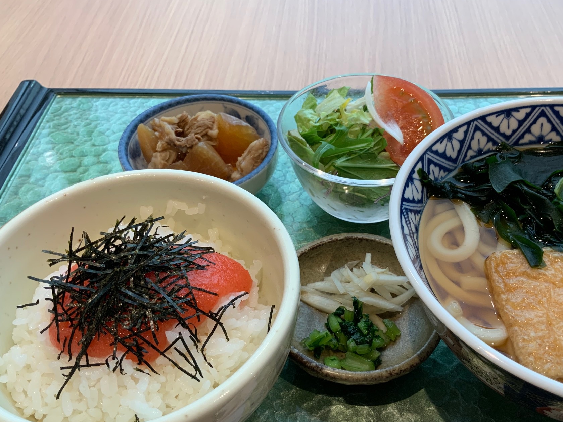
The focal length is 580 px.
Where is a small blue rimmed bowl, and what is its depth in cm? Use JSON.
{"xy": [194, 107], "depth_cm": 41.9}
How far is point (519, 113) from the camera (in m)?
0.317
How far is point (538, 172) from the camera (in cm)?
31.8
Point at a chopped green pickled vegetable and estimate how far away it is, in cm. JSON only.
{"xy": [352, 339], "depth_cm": 30.3}
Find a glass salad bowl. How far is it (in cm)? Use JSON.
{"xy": [330, 185], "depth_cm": 34.0}
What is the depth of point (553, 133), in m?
0.325
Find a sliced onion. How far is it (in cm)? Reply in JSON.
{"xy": [379, 121], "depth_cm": 37.6}
